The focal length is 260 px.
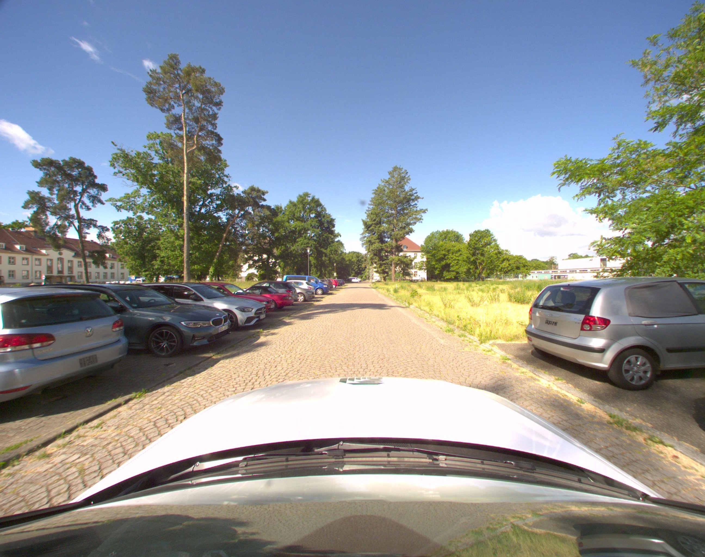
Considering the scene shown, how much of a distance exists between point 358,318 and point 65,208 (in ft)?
196

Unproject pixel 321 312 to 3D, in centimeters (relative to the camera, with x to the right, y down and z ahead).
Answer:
(-162, 159, 1199)

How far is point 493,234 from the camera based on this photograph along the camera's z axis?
5511cm

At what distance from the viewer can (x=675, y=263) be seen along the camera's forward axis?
6.55m

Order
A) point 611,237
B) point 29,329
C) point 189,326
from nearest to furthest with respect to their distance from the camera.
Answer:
point 29,329, point 189,326, point 611,237

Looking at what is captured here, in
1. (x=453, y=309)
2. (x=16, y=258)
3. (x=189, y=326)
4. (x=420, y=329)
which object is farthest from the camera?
(x=16, y=258)

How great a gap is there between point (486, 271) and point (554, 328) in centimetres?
5543

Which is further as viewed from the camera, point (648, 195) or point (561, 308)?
point (648, 195)

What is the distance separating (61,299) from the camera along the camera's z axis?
3.56 metres

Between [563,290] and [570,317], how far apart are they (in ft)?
4.15

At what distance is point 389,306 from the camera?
14227 mm

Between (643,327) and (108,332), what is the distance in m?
7.60

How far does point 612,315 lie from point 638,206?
4577mm

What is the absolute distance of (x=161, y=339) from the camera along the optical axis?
17.7ft

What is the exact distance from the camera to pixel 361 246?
238ft

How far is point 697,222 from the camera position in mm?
4986

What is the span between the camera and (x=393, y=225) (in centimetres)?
6627

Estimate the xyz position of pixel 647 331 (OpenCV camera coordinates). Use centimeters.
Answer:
(393, 73, 357)

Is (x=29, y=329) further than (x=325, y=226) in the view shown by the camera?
No

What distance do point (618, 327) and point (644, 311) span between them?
480 mm

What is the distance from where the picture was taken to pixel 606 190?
24.4 ft

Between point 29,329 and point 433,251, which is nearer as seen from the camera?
point 29,329

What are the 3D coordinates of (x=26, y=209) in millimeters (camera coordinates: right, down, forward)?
(-48669, -9767, 38841)
